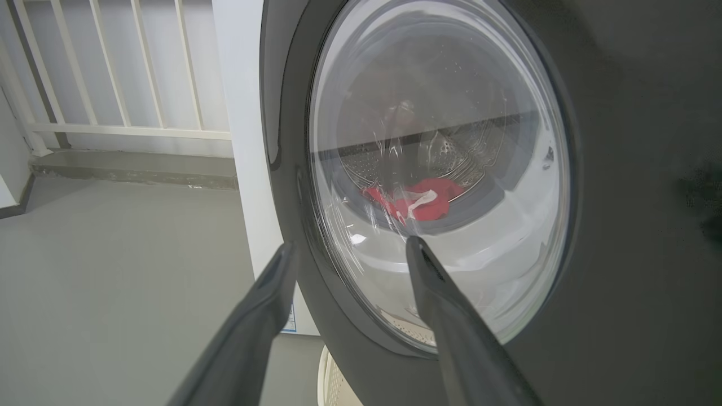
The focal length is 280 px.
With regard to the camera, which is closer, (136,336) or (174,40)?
(136,336)

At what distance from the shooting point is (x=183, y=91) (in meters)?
1.016

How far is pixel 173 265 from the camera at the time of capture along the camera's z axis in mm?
759

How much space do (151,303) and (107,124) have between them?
895 mm

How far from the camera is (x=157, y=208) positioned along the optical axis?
101.3 centimetres

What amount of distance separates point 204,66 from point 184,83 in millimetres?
110

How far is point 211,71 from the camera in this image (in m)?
0.976

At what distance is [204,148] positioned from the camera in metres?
1.200

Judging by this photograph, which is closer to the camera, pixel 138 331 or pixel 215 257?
pixel 138 331

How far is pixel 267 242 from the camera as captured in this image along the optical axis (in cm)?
46.7

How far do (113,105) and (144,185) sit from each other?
335mm

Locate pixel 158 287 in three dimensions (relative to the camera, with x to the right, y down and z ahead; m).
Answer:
(-0.510, 0.224, 0.687)

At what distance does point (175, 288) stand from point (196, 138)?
0.653m

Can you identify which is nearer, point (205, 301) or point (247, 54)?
point (247, 54)

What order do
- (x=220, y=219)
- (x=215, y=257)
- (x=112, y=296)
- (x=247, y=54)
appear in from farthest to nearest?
(x=220, y=219) → (x=215, y=257) → (x=112, y=296) → (x=247, y=54)

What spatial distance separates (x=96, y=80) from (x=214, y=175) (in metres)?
0.552

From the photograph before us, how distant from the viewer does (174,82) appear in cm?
100.0

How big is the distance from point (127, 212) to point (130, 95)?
45.2cm

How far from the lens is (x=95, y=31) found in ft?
2.978

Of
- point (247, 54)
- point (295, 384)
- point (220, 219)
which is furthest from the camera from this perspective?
point (220, 219)

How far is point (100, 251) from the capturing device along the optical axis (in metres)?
0.785

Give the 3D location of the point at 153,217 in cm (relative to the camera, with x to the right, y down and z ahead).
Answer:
(-72.6, 6.7, 95.7)

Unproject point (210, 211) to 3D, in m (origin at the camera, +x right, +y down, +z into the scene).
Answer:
(-0.550, 0.048, 1.016)
